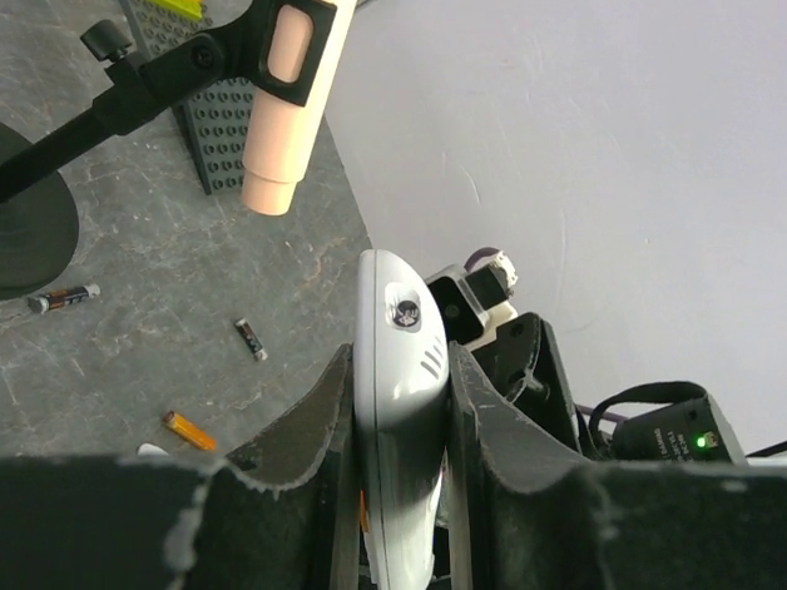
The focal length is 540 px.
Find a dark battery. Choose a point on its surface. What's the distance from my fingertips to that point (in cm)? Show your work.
Where the fingertips would meet: pixel (406, 360), depth ≈ 14.9 cm
Dark battery: pixel (57, 298), depth ≈ 32.3 cm
Forward = object depth − fingertip depth = 32.3 − 14.9 = 17.4 cm
Right of the fingertips ≈ -21.3 cm
Down from the fingertips ≈ -1.4 cm
Distance = √(forward² + right² + down²) = √(17.4² + (-21.3)² + (-1.4)²) = 27.5 cm
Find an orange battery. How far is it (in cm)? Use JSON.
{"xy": [174, 421], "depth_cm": 37.1}
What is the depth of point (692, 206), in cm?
73.4
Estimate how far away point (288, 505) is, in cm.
4.3
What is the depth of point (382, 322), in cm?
10.4
